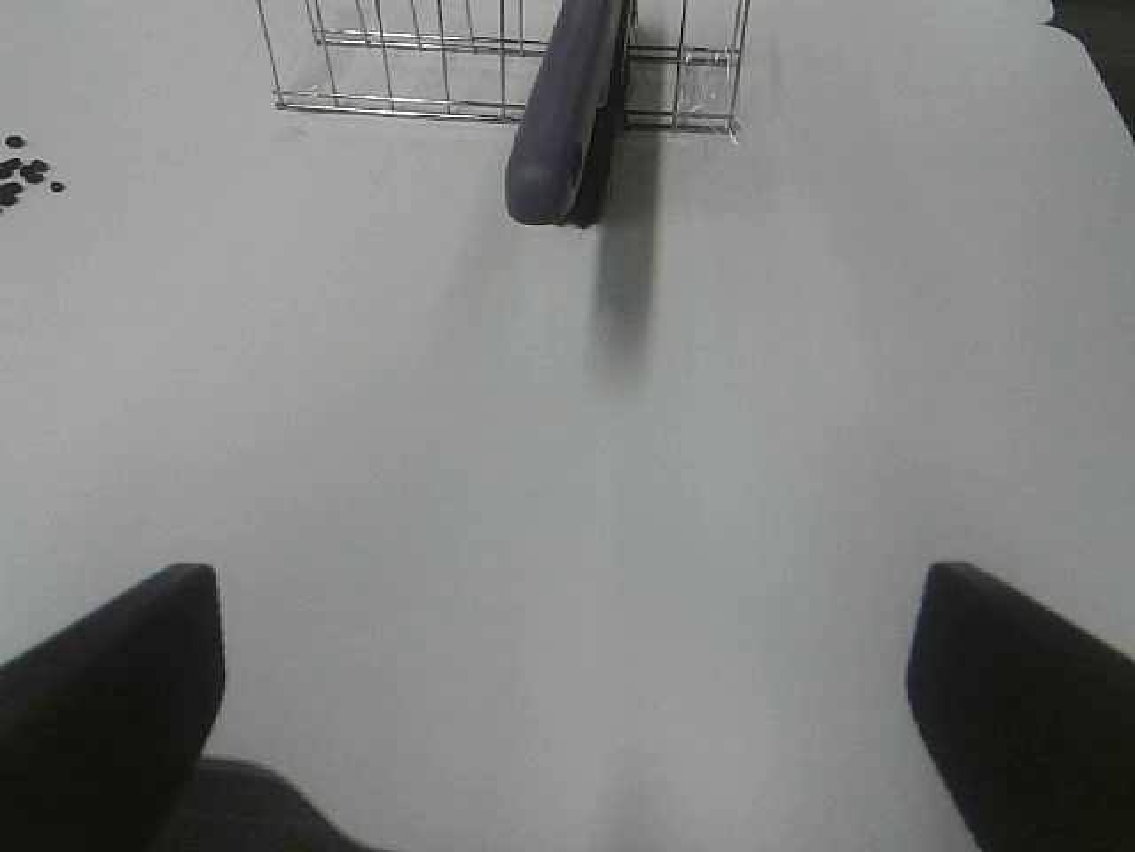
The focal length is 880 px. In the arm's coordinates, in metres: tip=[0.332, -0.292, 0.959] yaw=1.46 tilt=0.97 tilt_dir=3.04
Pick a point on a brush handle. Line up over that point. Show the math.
Brush handle: pixel (563, 125)
Where the gripper would land: below the image
Offset right in the image ≈ 0.001 m
Offset up in the image ≈ 0.242 m
Image right, in the arm's axes = (cos(yaw), sin(yaw)) = (cos(1.46), sin(1.46)) = (0.111, 0.994)
Image up, in the arm's axes = (-sin(yaw), cos(yaw)) = (-0.994, 0.111)
Move = offset right × image right + offset up × image up = 0.001 × (0.111, 0.994) + 0.242 × (-0.994, 0.111) = (-0.240, 0.028) m
Target = tip + move = (0.332, -0.292) + (-0.240, 0.028) = (0.092, -0.264) m
Length of the move = √((-0.240)² + 0.028²) = 0.242 m
Lined up before the move (within 0.02 m)? 0.242 ≥ 0.02, so no
